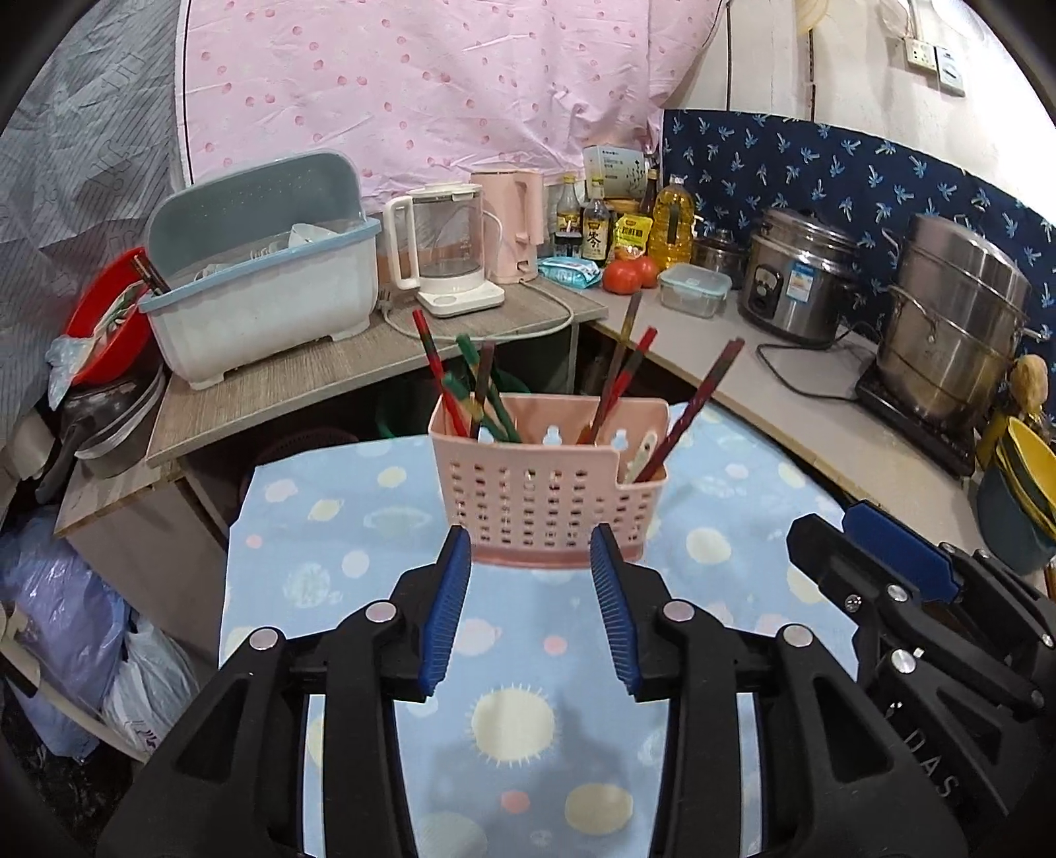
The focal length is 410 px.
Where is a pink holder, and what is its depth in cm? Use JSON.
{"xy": [529, 505], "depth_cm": 31.9}
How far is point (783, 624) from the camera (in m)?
0.296
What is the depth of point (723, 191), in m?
0.948
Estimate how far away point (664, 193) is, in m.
0.817
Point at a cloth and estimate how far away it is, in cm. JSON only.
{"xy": [533, 755], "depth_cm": 22.5}
